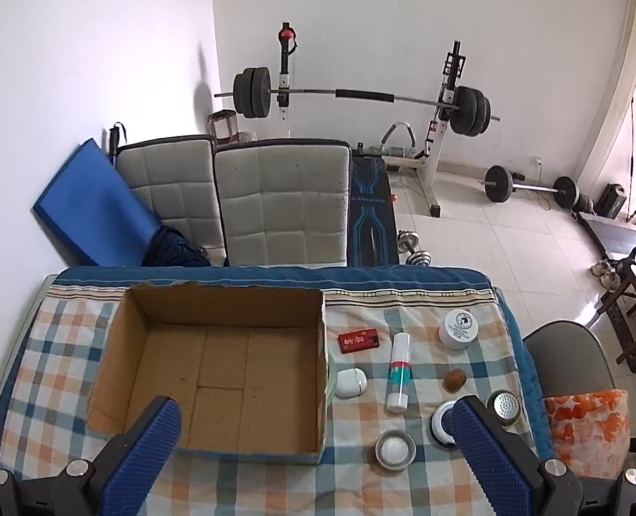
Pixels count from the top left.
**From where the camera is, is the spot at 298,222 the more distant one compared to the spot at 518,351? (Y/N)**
Y

